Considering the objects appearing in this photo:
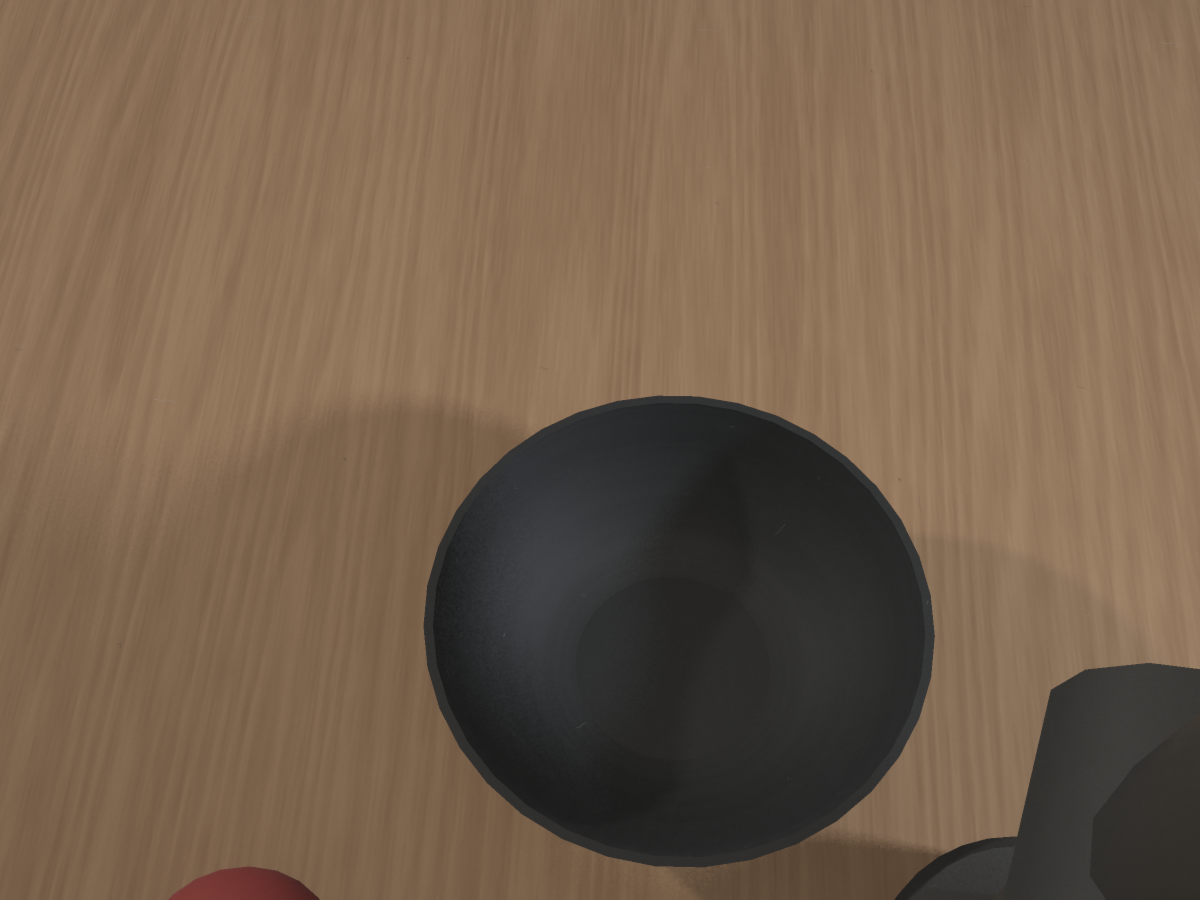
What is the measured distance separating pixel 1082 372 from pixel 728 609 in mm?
176

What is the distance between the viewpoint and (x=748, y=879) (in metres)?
0.461

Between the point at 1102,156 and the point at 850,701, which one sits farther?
the point at 1102,156

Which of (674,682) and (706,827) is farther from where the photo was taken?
(674,682)

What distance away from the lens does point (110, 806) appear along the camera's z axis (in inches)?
18.65

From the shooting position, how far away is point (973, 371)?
55.8cm

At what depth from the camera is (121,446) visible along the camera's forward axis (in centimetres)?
54.3

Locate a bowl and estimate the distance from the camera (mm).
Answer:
(679,631), 500 mm

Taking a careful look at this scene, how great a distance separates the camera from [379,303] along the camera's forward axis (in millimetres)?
576

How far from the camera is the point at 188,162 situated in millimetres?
615

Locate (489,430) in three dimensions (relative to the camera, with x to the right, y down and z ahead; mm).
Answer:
(-42, -7, 546)

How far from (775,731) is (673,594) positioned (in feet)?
0.199

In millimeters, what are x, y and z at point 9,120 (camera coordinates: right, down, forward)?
(-260, -145, 627)

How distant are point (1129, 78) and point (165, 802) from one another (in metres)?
0.501

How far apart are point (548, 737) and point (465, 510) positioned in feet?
0.263

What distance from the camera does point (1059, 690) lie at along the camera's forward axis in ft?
1.075

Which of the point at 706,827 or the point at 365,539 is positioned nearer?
the point at 706,827

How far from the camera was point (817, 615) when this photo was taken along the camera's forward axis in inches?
19.43
